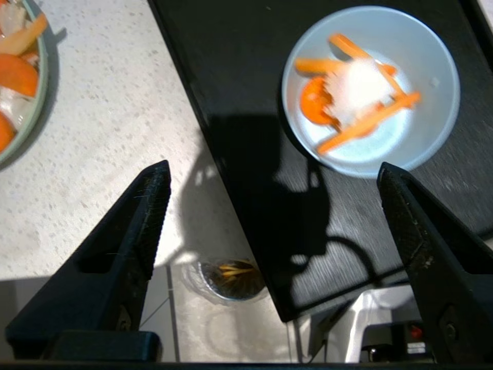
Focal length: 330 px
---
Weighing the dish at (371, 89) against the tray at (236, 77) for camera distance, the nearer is the dish.
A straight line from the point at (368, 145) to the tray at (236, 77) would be 12.8 centimeters long.
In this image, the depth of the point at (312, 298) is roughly 28.0 centimeters.
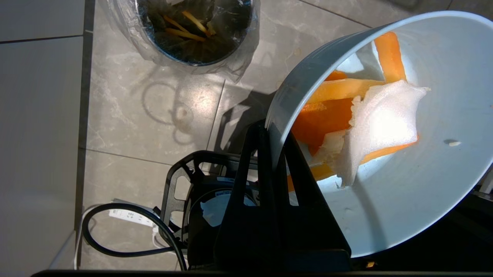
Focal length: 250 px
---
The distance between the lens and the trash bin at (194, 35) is 55.4 centimeters.
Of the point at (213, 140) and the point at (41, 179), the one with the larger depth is the point at (213, 140).
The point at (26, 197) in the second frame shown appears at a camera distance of 49.5 centimeters.
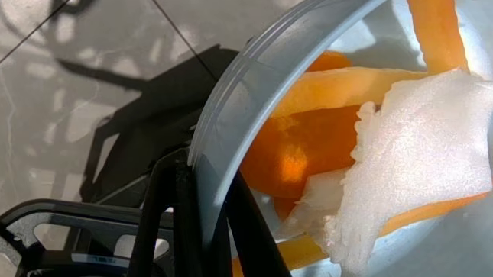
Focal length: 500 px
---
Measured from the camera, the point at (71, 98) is 75.0 centimeters away.
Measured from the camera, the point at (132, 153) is 82.0 centimeters away.
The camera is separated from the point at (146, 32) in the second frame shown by 41.6 centimeters.
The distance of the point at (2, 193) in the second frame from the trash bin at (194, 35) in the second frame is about 45.9 centimeters.
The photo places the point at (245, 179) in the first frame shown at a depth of 29.0 centimeters.
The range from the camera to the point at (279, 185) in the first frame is 28.9 centimeters.
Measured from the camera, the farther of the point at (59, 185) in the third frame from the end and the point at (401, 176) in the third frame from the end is the point at (59, 185) in the third frame from the end.
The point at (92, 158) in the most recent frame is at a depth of 80.7 centimeters.
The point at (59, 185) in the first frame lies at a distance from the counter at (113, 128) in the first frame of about 7.2 centimeters.
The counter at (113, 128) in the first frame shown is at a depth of 30.6 centimeters.
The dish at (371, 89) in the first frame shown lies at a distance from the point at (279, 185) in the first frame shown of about 10.5 centimeters.
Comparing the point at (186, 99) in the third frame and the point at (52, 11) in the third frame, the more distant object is the point at (186, 99) in the third frame.
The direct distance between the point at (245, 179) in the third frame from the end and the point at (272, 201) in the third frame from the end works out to 3.1 centimeters.
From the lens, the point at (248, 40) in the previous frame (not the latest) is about 44.7 centimeters away.
